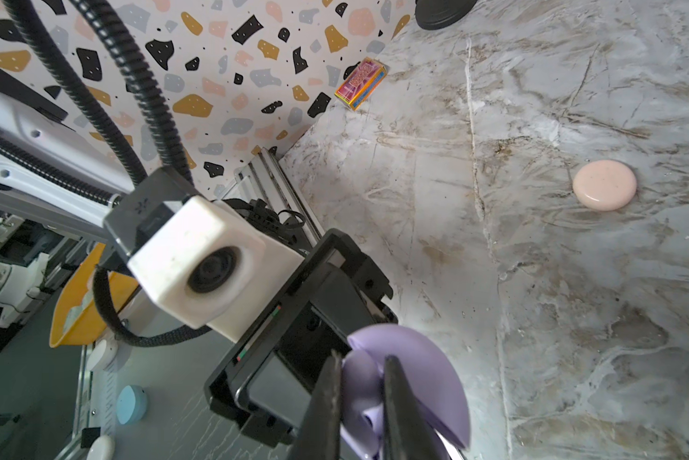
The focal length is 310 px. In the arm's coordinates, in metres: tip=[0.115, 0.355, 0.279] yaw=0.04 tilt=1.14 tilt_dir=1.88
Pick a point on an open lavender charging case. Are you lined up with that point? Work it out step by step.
Open lavender charging case: at (428, 378)
Spot straight below the gripper: (359, 373)
Gap right in the image ≈ 0.016 m
Gap up in the image ≈ -0.001 m
Image right, in the arm's axes = (cos(yaw), sin(yaw)) = (cos(0.04), sin(0.04)) = (0.999, 0.040)
Image up, in the arm's axes = (-sin(yaw), cos(yaw)) = (-0.040, 0.999)
Move = gap right · image right + gap up · image up = 0.016 · (0.999, 0.040) + (-0.001) · (-0.040, 0.999) = (0.016, 0.000) m
Target = tip + move = (0.115, 0.355) + (0.016, 0.000) = (0.131, 0.355) m
Distance to move = √(0.016² + 0.000²) = 0.016 m
Lined up (within 0.02 m)? 0.016 < 0.02, so yes
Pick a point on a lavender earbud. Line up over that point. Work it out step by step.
Lavender earbud: at (359, 390)
Spot straight below the gripper: (359, 373)
Gap right in the image ≈ 0.001 m
Gap up in the image ≈ -0.004 m
Image right, in the arm's axes = (cos(yaw), sin(yaw)) = (cos(0.04), sin(0.04)) = (0.999, 0.040)
Image up, in the arm's axes = (-sin(yaw), cos(yaw)) = (-0.040, 0.999)
Move = gap right · image right + gap up · image up = 0.001 · (0.999, 0.040) + (-0.004) · (-0.040, 0.999) = (0.001, -0.004) m
Target = tip + move = (0.115, 0.355) + (0.001, -0.004) = (0.116, 0.351) m
Distance to move = √(0.001² + (-0.004)²) = 0.004 m
Lined up already (within 0.02 m)? 0.004 < 0.02, so yes
